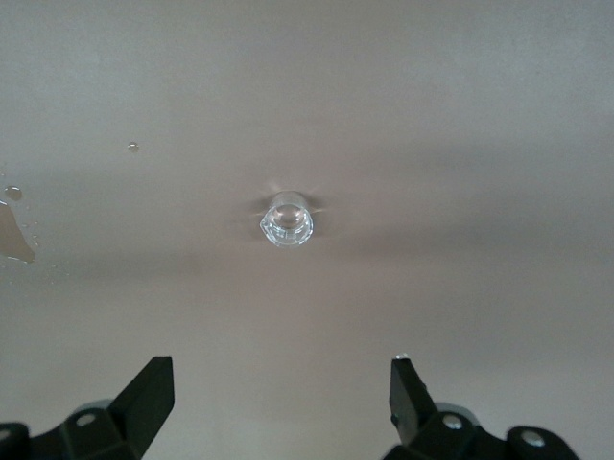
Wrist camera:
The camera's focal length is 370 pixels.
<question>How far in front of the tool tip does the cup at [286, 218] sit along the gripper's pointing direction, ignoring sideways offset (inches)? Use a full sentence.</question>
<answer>Along the gripper's pointing direction, the cup at [286, 218] lies ahead of the fingertips by 10.6 inches.</answer>
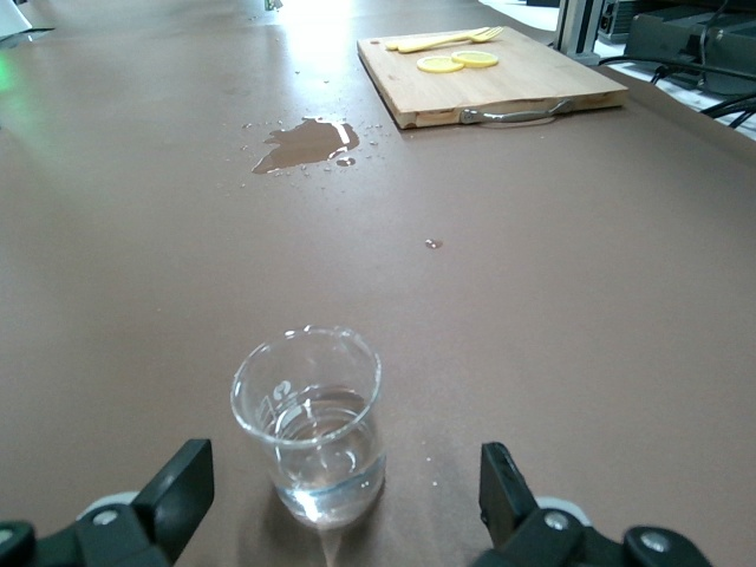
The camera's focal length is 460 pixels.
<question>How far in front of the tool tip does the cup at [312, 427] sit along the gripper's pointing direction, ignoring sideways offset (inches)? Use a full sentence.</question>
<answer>Along the gripper's pointing direction, the cup at [312, 427] lies ahead of the fingertips by 1.4 inches.</answer>
